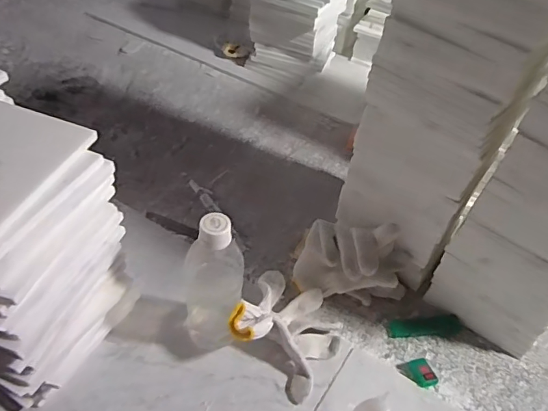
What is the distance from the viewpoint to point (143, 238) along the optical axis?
69.0 centimetres

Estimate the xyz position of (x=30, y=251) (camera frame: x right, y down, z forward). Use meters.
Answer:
(-0.198, 0.038, 0.388)

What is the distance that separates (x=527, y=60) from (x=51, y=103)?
871mm

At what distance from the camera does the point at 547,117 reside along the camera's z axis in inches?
16.92

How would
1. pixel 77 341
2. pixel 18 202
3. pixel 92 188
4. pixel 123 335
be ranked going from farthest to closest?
pixel 123 335, pixel 77 341, pixel 92 188, pixel 18 202

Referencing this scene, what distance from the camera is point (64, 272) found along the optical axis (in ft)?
1.418

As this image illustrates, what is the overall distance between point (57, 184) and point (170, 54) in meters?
0.795

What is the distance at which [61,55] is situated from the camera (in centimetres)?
107.2

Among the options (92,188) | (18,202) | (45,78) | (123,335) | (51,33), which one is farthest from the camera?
(51,33)

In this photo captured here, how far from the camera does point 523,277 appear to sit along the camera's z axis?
1.760 ft

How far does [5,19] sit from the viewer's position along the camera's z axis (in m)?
1.159

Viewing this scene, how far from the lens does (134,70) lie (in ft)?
3.500

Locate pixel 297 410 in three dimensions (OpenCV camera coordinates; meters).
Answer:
(0.027, 0.236, 0.525)

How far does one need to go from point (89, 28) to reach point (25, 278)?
3.153 feet

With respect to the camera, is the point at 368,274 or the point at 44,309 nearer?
the point at 44,309

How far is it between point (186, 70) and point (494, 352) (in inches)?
33.86

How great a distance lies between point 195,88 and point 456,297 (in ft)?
2.315

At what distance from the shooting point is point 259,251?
2.330ft

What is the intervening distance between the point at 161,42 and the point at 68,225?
2.762 ft

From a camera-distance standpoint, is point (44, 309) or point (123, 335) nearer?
point (44, 309)

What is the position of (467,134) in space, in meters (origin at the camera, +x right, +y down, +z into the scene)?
(0.209, -0.076, 0.481)

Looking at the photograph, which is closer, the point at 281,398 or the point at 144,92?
the point at 281,398

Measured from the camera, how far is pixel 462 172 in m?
0.505
